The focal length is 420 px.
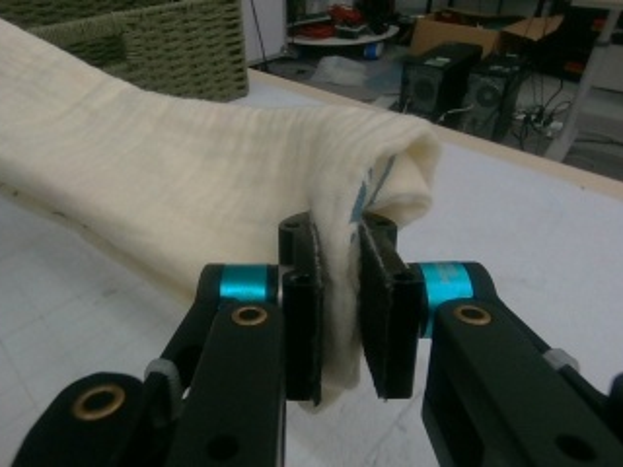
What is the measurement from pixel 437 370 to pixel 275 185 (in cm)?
9.9

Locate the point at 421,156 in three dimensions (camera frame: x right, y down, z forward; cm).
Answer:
(3.6, -2.5, 14.0)

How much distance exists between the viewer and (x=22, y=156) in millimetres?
172

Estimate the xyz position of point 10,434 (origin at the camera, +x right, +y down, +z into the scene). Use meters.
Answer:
(-0.146, 0.098, 0.195)

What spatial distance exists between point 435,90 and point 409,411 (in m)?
1.60

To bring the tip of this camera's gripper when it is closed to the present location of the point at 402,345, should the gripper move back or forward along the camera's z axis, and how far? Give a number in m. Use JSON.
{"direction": "back", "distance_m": 0.031}

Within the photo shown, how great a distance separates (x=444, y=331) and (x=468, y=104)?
1.79 metres

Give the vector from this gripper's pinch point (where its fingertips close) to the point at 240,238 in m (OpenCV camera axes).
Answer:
(-0.030, -0.007, 0.044)

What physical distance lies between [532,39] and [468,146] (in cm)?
225.9

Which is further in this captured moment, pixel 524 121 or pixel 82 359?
pixel 524 121

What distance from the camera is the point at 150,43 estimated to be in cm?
43.0

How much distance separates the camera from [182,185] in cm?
16.9

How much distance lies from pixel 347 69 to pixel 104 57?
2.49 meters

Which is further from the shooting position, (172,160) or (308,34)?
(308,34)

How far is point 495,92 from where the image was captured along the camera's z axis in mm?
1608

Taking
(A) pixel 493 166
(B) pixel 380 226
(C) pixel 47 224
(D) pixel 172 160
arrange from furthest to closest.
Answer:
(A) pixel 493 166 → (C) pixel 47 224 → (D) pixel 172 160 → (B) pixel 380 226

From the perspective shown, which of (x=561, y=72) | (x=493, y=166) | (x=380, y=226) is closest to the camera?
(x=380, y=226)

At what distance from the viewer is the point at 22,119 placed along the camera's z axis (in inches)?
7.19

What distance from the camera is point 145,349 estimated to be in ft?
0.77

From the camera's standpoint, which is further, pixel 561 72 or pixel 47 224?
pixel 561 72

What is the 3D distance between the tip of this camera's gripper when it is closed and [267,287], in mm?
32

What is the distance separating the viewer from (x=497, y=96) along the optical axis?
1.61 meters

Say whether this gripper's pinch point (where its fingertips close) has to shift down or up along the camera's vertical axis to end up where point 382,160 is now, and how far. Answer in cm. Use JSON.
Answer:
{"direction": "up", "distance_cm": 3.0}

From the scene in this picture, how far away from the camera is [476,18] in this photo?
2.65 meters

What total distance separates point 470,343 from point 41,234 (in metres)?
0.34

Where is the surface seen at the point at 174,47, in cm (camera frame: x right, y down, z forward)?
(-15.0, -20.2, 45.1)

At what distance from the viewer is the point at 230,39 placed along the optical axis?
49.8 centimetres
